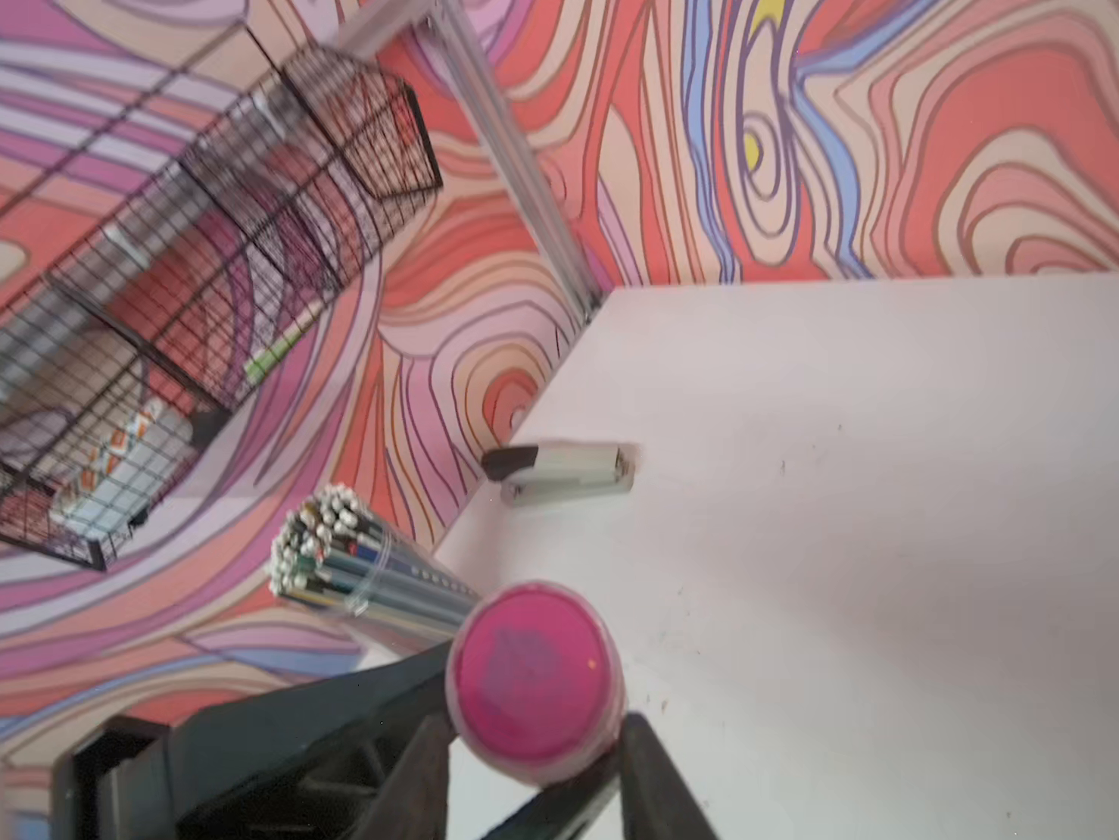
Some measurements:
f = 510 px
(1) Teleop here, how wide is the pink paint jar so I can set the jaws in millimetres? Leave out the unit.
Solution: 33
